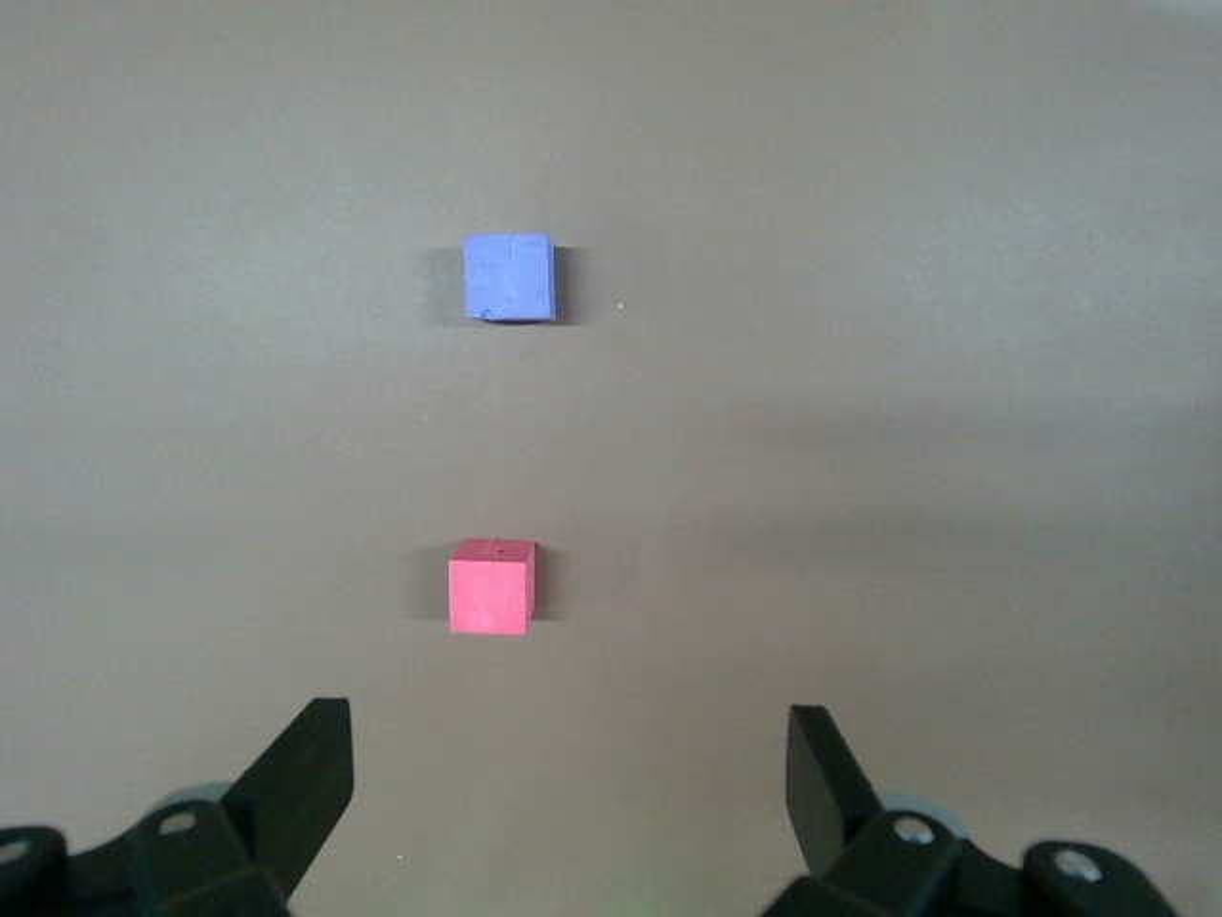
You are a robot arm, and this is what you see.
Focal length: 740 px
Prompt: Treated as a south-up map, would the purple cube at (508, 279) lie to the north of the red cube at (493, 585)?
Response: no

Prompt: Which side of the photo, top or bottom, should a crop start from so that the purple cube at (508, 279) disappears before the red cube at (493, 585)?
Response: top

